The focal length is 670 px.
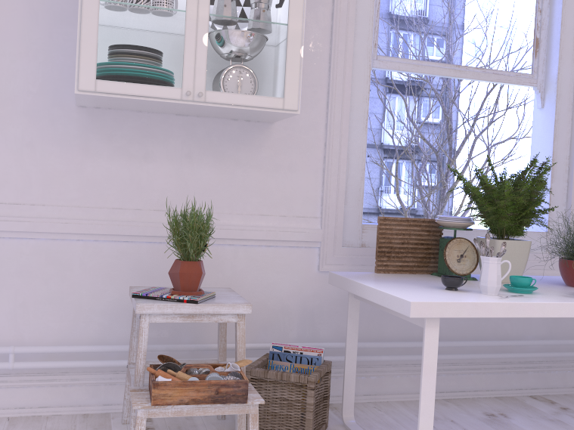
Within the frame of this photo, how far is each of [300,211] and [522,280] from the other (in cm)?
103

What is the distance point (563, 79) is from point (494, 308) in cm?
177

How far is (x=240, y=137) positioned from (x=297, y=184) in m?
0.33

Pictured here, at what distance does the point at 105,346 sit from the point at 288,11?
1508 mm

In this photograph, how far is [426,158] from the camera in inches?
200

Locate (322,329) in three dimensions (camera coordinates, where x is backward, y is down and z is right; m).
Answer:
(-3.05, 0.52, 0.16)

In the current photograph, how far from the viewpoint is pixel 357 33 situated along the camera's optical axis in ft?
10.1

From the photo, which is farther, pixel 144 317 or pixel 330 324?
pixel 330 324

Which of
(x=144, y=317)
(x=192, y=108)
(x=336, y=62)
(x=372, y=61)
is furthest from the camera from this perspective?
(x=372, y=61)

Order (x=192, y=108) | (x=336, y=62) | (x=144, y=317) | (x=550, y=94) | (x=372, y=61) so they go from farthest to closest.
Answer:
1. (x=550, y=94)
2. (x=372, y=61)
3. (x=336, y=62)
4. (x=192, y=108)
5. (x=144, y=317)

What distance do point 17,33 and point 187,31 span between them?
0.73 meters

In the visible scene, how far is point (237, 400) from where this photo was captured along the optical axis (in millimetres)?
2125

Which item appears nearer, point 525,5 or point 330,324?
point 330,324

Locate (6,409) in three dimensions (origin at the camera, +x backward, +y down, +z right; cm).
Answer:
(-263, 76, -109)

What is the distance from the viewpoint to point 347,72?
3.03 metres

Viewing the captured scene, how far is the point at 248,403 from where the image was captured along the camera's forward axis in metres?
2.15

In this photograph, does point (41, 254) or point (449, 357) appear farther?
point (449, 357)

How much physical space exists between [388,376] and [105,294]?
1.35 meters

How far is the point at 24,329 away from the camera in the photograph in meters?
2.69

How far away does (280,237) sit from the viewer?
295cm

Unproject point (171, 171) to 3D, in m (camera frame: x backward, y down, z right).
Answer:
(-2.83, -0.18, -0.49)

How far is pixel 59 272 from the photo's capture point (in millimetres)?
2718

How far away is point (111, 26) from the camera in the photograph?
235cm
